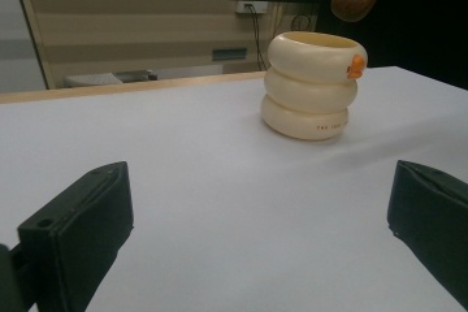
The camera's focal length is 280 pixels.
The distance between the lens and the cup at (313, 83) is 0.279 metres.
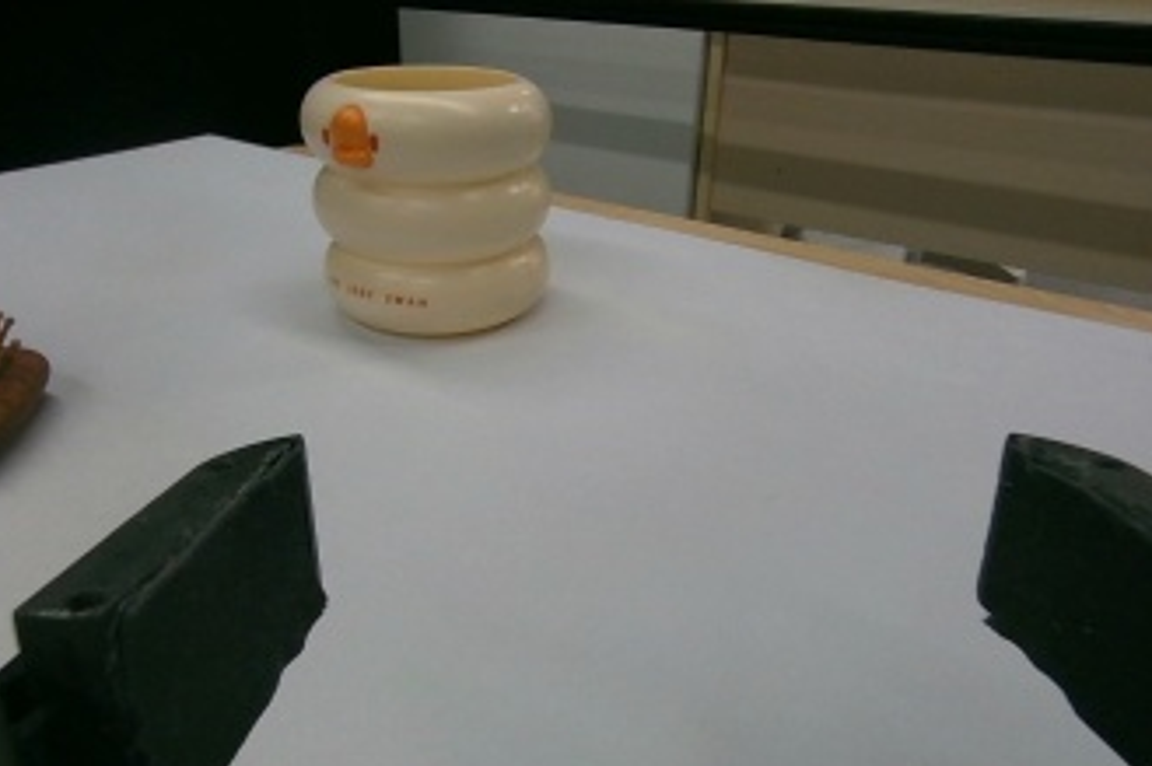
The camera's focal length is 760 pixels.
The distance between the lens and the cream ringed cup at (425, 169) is 0.287 metres.
